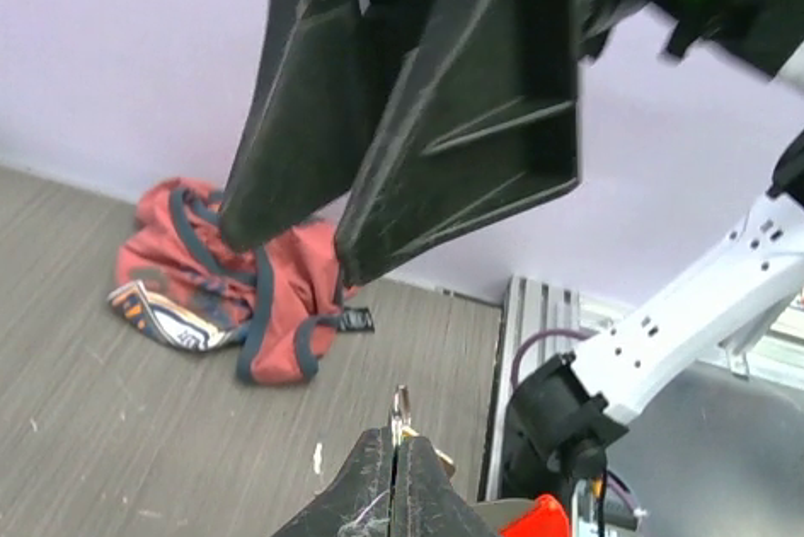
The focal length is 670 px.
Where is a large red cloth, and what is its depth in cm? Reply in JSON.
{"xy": [275, 295], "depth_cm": 67.8}
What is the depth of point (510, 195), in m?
0.193
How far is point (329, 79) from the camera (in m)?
0.200
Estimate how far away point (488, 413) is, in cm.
69.2
